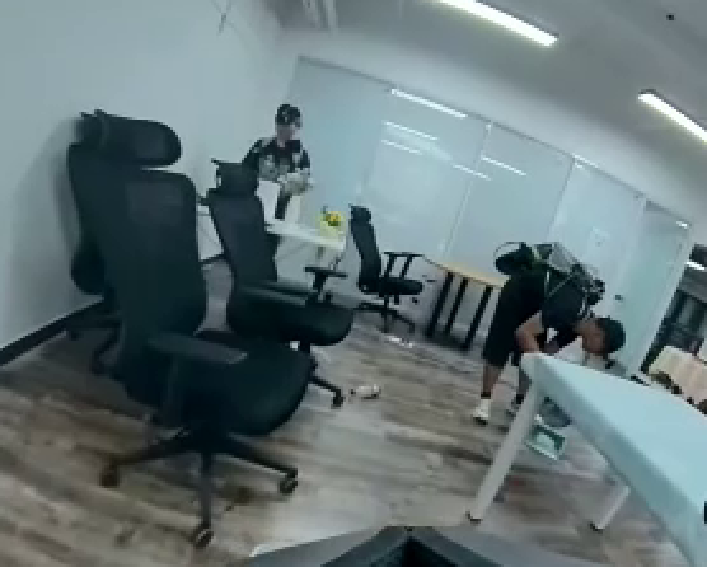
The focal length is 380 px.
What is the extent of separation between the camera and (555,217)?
3.959 meters

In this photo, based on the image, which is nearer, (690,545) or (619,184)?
(690,545)

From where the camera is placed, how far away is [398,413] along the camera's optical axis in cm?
203.1

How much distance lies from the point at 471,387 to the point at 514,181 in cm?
240.9

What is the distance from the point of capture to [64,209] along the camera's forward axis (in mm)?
1721

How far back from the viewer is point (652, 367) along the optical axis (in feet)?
10.599

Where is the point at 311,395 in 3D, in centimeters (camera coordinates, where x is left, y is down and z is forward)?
(23.0, 58.9, 198.6)

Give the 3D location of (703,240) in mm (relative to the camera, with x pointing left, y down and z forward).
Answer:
(-4419, -723, 3822)

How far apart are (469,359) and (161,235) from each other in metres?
2.767

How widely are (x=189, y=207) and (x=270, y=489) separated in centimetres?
103.9

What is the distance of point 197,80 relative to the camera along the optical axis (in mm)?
2501

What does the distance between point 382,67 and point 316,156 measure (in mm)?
1121

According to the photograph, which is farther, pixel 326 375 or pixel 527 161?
pixel 527 161

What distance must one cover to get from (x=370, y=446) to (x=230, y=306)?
0.898m

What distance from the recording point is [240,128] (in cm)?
344.5

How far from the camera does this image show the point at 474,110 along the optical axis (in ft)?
12.389

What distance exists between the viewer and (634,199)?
388.3 centimetres

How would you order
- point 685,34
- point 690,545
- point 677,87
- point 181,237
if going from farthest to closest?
point 677,87 → point 685,34 → point 181,237 → point 690,545

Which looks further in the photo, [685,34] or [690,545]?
[685,34]

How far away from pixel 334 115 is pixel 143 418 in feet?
10.905

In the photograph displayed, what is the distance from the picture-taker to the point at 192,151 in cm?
273.5

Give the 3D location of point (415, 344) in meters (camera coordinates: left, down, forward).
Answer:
(-0.538, 0.526, 3.269)

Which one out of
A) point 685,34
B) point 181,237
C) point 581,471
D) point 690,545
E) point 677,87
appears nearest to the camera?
point 690,545
